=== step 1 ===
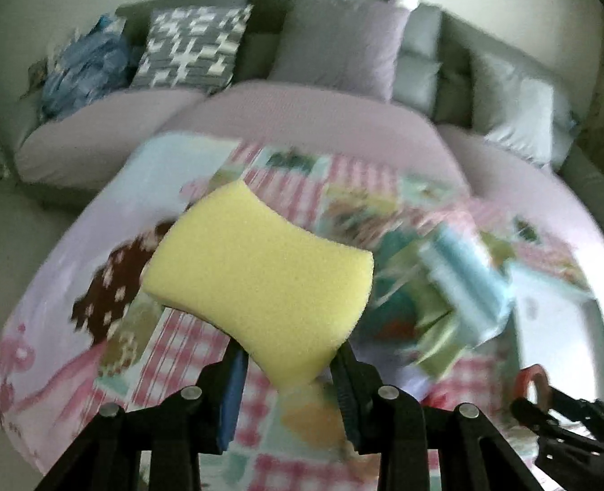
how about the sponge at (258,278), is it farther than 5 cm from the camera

Yes

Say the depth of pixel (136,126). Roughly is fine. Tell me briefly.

Pixel (136,126) has a depth from the camera of 60 cm.

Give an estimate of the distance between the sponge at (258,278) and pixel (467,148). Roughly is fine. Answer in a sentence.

As the crow flies, the sponge at (258,278) to pixel (467,148) is 86 cm.

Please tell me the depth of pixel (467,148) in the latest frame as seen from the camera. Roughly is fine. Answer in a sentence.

Judging by eye, pixel (467,148) in the latest frame is 71 cm from the camera.

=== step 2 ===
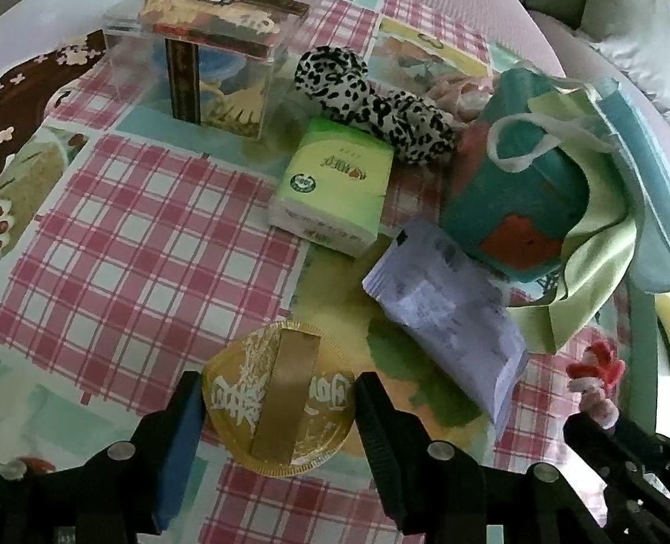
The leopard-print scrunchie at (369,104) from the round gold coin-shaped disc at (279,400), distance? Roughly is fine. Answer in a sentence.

In the real scene, the leopard-print scrunchie at (369,104) and the round gold coin-shaped disc at (279,400) are separated by 14 cm, point to point.

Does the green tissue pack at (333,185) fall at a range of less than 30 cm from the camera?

Yes

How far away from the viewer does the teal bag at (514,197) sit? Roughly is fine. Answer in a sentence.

Seen from the camera, the teal bag at (514,197) lies at a depth of 15 cm.

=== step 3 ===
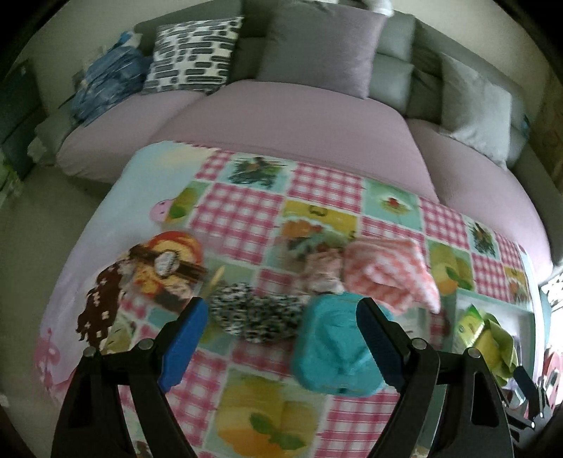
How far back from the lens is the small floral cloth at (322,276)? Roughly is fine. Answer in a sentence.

The depth at the small floral cloth at (322,276) is 23 cm.

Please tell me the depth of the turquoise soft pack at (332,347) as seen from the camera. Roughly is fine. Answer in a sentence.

From where the picture was taken, the turquoise soft pack at (332,347) is about 14 cm away.

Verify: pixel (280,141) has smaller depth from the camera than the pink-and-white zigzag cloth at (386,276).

No

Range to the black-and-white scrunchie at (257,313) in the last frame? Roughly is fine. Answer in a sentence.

The camera is separated from the black-and-white scrunchie at (257,313) in the last frame by 21 cm.

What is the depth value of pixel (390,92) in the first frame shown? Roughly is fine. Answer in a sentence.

Measured from the camera, pixel (390,92) in the first frame shown is 79 cm away.

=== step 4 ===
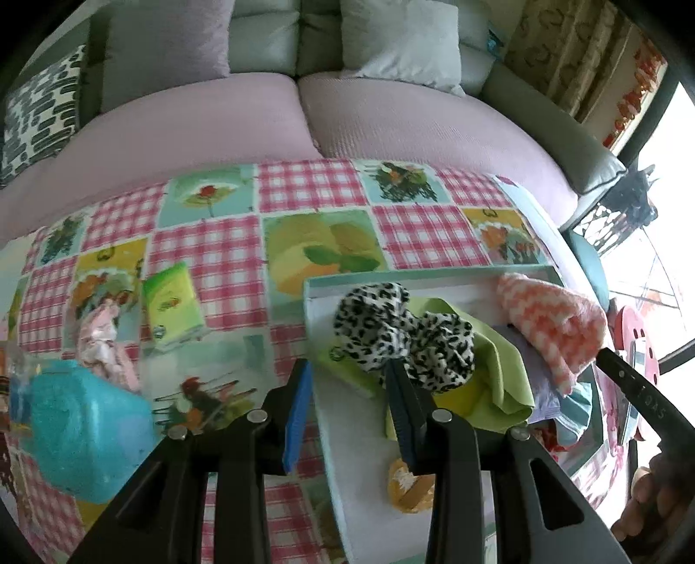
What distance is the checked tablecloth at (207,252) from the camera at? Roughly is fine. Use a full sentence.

The camera's distance to the checked tablecloth at (207,252) comes out to 23 cm.

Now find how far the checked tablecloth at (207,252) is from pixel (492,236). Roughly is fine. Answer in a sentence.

The Euclidean distance from pixel (492,236) to the checked tablecloth at (207,252) measures 33 cm.

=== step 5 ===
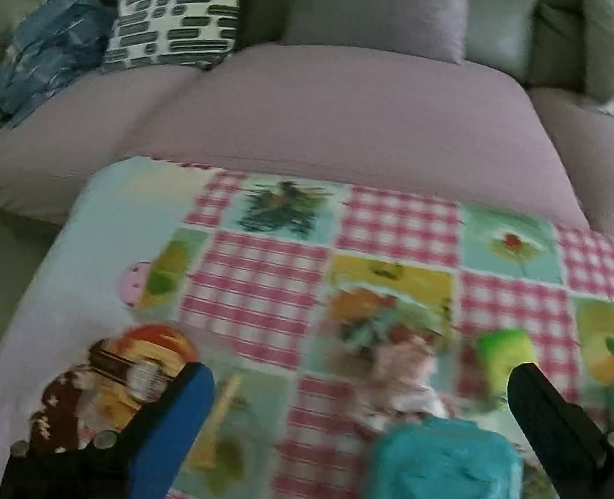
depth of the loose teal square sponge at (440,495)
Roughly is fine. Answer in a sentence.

The loose teal square sponge at (440,495) lies at roughly 12 cm from the camera.

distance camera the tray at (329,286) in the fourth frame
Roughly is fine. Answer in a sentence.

From where the picture was taken, the tray at (329,286) in the fourth frame is about 21 cm away.

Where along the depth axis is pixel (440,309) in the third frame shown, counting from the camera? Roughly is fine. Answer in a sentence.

Along the camera's viewing axis, pixel (440,309) in the third frame shown is 24 cm out.

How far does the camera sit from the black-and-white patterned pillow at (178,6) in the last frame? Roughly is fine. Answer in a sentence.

The distance between the lens and the black-and-white patterned pillow at (178,6) in the last frame is 67 cm.

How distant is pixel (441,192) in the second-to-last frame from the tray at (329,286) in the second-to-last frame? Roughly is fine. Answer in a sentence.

The actual distance between the tray at (329,286) in the second-to-last frame and pixel (441,192) in the second-to-last frame is close to 22 cm.

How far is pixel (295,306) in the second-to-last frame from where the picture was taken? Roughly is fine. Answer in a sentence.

Along the camera's viewing axis, pixel (295,306) in the second-to-last frame is 22 cm out.

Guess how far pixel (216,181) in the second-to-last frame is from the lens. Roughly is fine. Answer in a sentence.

The camera sees pixel (216,181) in the second-to-last frame at a depth of 27 cm.

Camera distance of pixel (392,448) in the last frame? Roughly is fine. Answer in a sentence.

Pixel (392,448) in the last frame appears at a camera distance of 14 cm.

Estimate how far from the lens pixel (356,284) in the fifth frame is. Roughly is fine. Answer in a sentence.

Judging by eye, pixel (356,284) in the fifth frame is 30 cm from the camera.

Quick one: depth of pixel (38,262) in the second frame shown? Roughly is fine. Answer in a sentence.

Looking through the camera, pixel (38,262) in the second frame shown is about 13 cm away.

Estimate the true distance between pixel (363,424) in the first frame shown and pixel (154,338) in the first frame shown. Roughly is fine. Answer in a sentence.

The distance from pixel (363,424) in the first frame shown to pixel (154,338) in the first frame shown is 23 cm.

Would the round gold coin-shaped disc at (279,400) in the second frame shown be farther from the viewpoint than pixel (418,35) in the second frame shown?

No

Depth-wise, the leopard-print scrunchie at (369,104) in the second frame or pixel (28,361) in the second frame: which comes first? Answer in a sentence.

Looking at the leopard-print scrunchie at (369,104) in the second frame and pixel (28,361) in the second frame, what sits nearer the lens is pixel (28,361) in the second frame.

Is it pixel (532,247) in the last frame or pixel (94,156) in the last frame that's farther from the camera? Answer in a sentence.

Between pixel (532,247) in the last frame and pixel (94,156) in the last frame, the one lying at greater depth is pixel (94,156) in the last frame.

